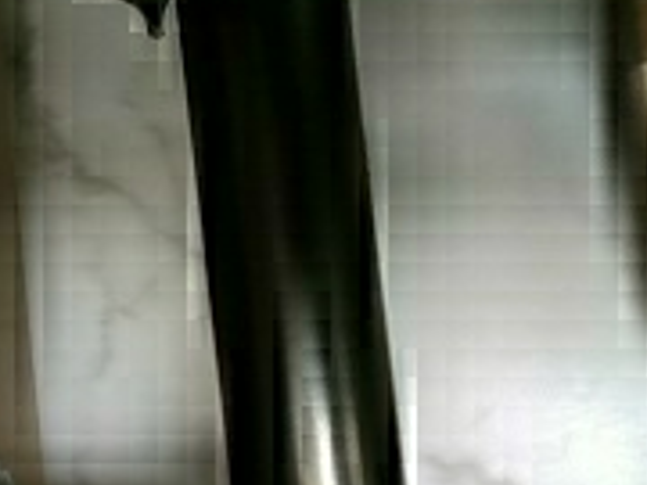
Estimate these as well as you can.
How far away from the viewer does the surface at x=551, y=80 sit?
215mm
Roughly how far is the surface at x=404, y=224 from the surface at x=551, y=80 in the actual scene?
39mm
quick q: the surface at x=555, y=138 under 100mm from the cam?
no
